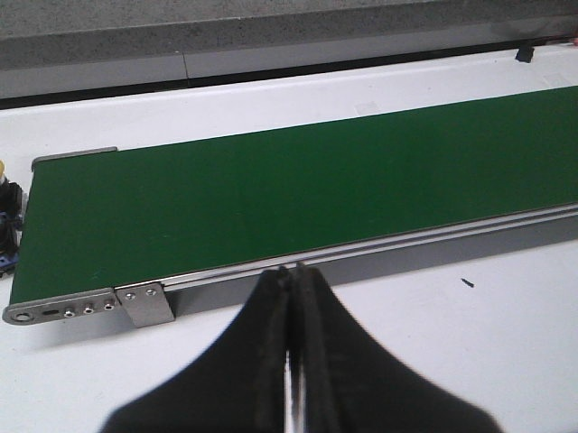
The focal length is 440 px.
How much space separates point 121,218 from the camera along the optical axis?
378 millimetres

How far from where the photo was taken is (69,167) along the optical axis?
1.359 feet

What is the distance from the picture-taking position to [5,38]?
49.6 centimetres

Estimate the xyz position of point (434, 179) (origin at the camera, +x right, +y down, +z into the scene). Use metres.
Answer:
(0.134, -0.015, 0.410)

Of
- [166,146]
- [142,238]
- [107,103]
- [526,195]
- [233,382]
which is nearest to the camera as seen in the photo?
[233,382]

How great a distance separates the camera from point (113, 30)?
1.681 ft

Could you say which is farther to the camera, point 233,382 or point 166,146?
point 166,146

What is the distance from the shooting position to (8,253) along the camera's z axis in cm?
40.4

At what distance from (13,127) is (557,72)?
729 mm

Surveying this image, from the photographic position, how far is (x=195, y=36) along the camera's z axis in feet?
1.77

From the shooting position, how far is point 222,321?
0.40 metres

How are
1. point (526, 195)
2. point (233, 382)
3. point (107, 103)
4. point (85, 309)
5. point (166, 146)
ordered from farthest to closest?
point (107, 103) → point (166, 146) → point (526, 195) → point (85, 309) → point (233, 382)

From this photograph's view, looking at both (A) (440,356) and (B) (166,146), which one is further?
(B) (166,146)

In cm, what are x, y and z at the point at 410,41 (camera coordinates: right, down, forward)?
(17.0, -21.8, 62.9)

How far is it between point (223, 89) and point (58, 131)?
0.21m

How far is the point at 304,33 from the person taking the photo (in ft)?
1.85

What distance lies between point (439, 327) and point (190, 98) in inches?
16.07

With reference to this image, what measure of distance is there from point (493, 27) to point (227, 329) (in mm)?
690

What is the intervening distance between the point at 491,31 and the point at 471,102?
237mm

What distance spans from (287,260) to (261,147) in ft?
0.42

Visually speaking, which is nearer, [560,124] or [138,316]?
[138,316]

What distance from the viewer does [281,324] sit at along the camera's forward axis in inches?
3.57

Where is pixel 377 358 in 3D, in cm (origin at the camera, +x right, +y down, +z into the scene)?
(1.5, 2.7, 7.4)
